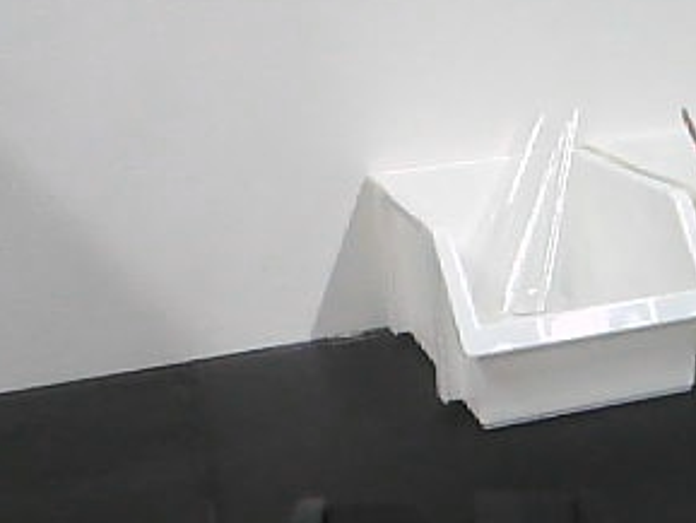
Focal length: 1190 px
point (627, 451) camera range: 0.597 m
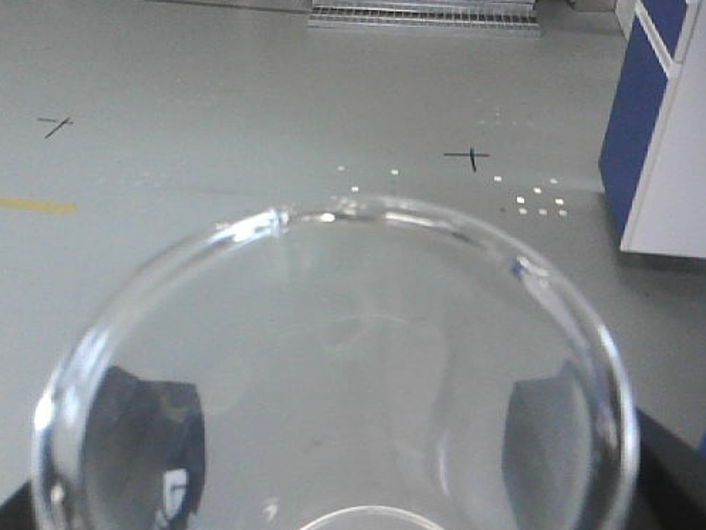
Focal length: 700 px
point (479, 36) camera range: 2.922 m
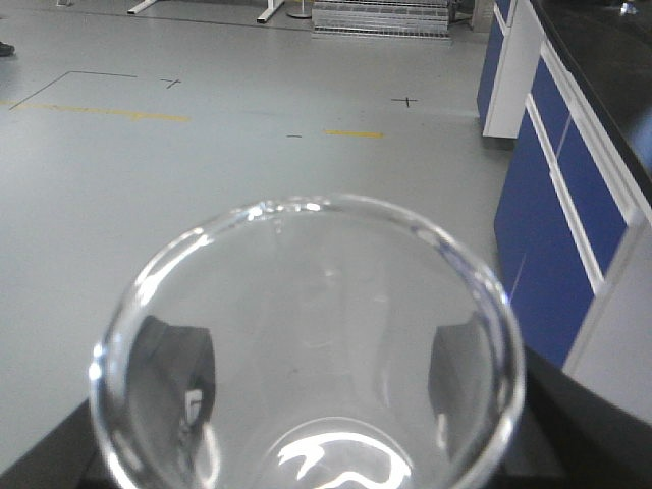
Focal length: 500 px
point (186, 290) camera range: 0.109 m
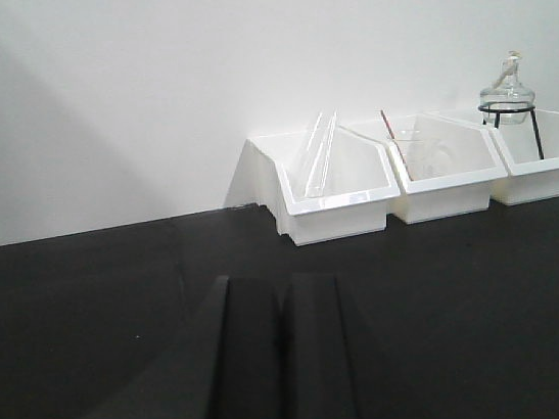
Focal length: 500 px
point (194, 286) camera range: 0.577 m
